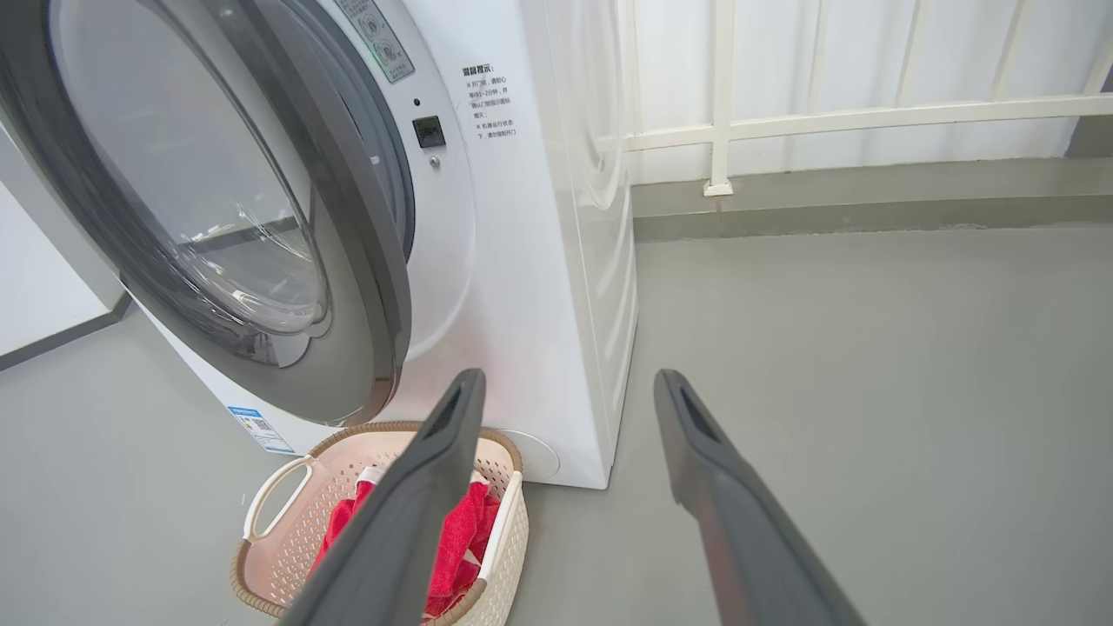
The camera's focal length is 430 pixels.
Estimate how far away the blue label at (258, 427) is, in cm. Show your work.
Physical size ≈ 10.5 cm
Edges: (239, 407), (282, 453)
Size in pixels = sqrt((282 - 239)^2 + (453 - 407)^2) = 63 px
Distance = focal length * physical size / size in pixels = 430 * 10.5 / 63 = 71.7 cm
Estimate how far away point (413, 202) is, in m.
0.38
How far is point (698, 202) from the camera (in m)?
1.06
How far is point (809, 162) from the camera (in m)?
1.08
